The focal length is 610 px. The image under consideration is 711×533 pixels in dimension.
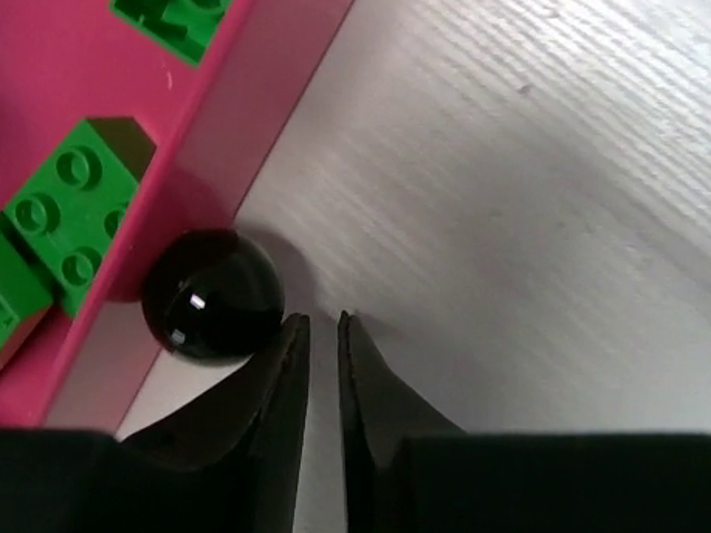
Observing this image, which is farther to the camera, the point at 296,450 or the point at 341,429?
the point at 341,429

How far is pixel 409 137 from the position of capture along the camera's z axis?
0.14m

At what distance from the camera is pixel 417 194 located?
14.1 centimetres

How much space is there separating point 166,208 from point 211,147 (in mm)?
13

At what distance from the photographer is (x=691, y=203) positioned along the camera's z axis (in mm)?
125

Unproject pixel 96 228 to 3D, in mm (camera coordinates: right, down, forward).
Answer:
(-57, -8, 132)

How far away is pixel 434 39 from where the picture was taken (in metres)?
0.13

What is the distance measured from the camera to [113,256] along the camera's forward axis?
0.10 meters

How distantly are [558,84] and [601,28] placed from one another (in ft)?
0.04

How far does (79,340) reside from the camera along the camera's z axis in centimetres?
10.9

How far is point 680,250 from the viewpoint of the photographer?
127mm

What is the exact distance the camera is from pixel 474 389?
0.479 feet

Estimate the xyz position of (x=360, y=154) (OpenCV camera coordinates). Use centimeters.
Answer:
(0.1, -2.6, 14.3)

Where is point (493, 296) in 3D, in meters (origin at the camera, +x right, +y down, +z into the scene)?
(0.032, 0.007, 0.140)

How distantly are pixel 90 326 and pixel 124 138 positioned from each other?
0.158 ft

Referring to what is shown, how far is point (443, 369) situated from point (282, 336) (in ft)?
0.14

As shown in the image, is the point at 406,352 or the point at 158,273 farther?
the point at 406,352

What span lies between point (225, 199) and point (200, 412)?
0.199 feet

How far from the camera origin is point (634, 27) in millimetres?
121

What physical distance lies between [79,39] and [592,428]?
0.500 feet
